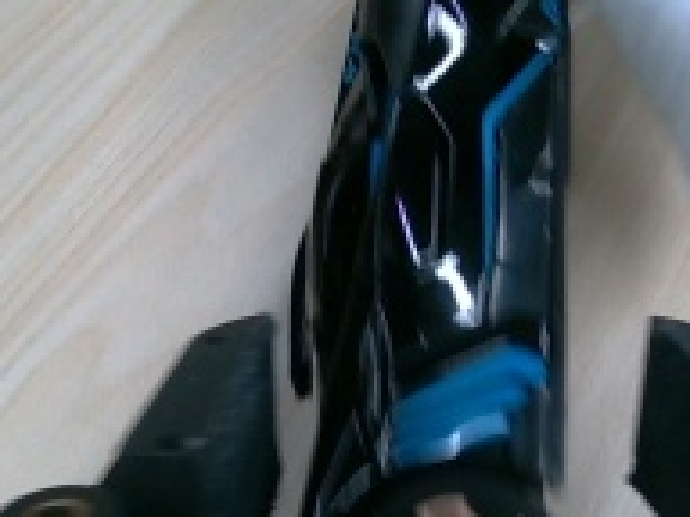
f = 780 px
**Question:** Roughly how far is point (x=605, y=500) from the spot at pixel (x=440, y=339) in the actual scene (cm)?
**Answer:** 7.6 centimetres.

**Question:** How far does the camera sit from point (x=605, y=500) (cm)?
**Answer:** 13.2 centimetres.

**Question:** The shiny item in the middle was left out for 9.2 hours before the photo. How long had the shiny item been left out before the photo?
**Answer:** It had been left out for 9.2 hours.

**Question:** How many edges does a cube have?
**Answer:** A cube has twelve edges.

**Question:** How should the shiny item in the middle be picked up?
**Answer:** Gently, without squeezing too hard.

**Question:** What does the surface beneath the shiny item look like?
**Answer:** It is a pale surface with a wood-grain pattern.

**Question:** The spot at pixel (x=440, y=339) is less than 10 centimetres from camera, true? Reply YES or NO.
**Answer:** YES.

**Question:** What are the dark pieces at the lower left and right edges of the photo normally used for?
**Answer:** They are normally used to grasp and hold things.

